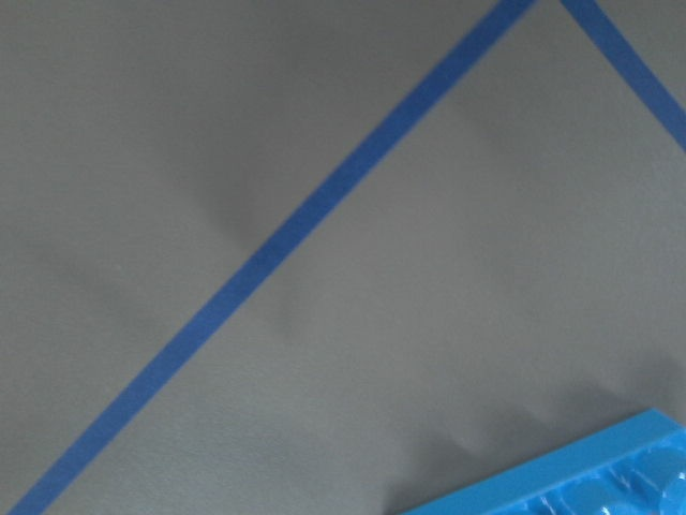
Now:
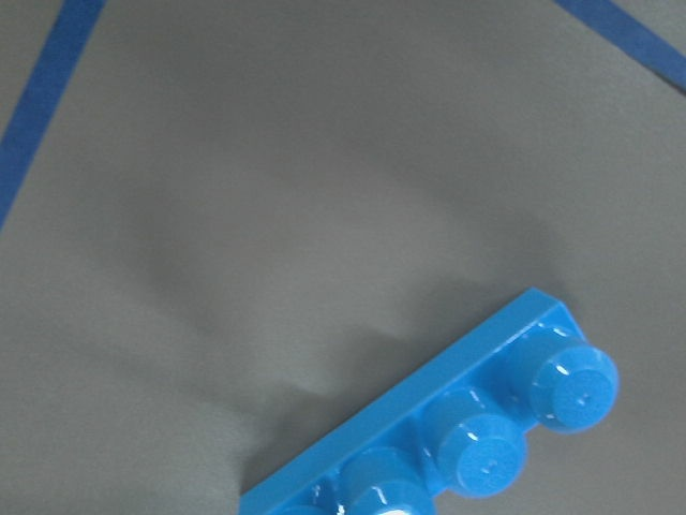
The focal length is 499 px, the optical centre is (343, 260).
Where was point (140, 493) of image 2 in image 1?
[303, 495]
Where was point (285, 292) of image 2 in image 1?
[472, 363]
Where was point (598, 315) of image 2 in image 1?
out of view
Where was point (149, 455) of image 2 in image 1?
[322, 465]
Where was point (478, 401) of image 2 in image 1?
[607, 490]
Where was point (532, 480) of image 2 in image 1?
out of view
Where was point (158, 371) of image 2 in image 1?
[355, 399]
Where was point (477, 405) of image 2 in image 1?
[608, 492]
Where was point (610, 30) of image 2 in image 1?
out of view
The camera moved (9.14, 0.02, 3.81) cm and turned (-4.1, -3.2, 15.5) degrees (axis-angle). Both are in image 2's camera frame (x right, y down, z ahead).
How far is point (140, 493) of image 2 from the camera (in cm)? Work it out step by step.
Same point in image 1: (303, 495)
Lens distortion: small
Without the rotation = (303, 495) rotated by (4.1, 3.2, -15.5) degrees = (389, 452)
Shift in x = 389 - 140 = 249 px
Pixels from centre = 389 - 343 = 46 px
Depth = (focal length · move right - pixels from centre · move ahead) / shift = (499 · 9.14 - 46 · 3.81) / 249 = (4560.86 - 175.26) / 249 = 4385.6 / 249 = 17.6 cm
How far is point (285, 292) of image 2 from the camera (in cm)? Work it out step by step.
Same point in image 1: (472, 363)
Lens distortion: small
Without the rotation = (472, 363) rotated by (4.1, 3.2, -15.5) degrees = (519, 286)
Shift in x = 519 - 285 = 234 px
Pixels from centre = 519 - 343 = 176 px
Depth = (focal length · move right - pixels from centre · move ahead) / shift = (499 · 9.14 - 176 · 3.81) / 234 = (4560.86 - 670.56) / 234 = 3890.3 / 234 = 16.6 cm
